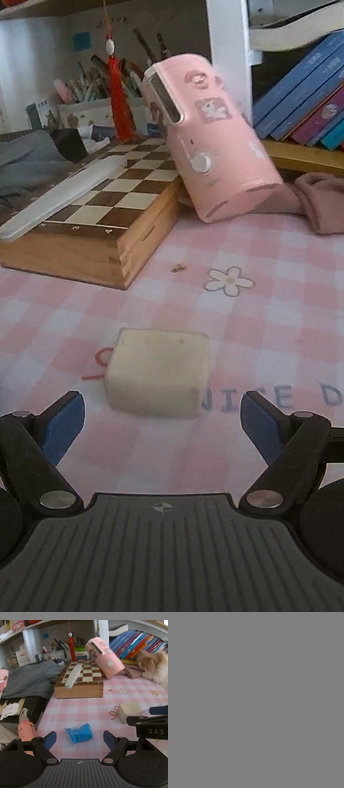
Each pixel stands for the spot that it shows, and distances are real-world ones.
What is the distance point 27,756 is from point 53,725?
16.9 centimetres

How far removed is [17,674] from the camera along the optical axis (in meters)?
0.359

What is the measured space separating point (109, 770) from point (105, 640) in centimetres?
44.3

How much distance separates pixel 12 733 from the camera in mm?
331

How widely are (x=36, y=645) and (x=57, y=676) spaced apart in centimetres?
40.0

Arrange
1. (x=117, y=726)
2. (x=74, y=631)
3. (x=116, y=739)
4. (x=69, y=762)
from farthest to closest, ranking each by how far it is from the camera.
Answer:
1. (x=74, y=631)
2. (x=117, y=726)
3. (x=116, y=739)
4. (x=69, y=762)

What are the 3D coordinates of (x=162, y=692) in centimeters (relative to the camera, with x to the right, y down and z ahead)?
(31.5, -5.1, 29.4)

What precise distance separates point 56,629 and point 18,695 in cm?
56.3

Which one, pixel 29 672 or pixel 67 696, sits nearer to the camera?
pixel 67 696

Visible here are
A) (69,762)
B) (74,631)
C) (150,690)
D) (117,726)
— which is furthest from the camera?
(74,631)

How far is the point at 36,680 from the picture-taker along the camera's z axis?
0.297 metres

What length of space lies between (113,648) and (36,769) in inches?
21.88

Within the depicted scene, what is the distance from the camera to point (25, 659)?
48.7 cm

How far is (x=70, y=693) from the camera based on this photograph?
0.918 ft

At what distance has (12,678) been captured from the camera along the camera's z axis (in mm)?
348

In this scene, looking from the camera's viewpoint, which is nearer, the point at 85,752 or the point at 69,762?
the point at 69,762

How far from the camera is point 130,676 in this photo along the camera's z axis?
367 millimetres

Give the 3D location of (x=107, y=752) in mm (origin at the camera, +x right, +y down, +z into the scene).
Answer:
(46, 91, 164)

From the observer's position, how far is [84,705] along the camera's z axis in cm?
26.7

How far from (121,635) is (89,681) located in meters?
0.370

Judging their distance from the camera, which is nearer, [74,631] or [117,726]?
[117,726]

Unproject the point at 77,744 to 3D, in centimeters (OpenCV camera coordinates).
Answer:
(-1.3, 8.1, 18.2)

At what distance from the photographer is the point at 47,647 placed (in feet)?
1.658
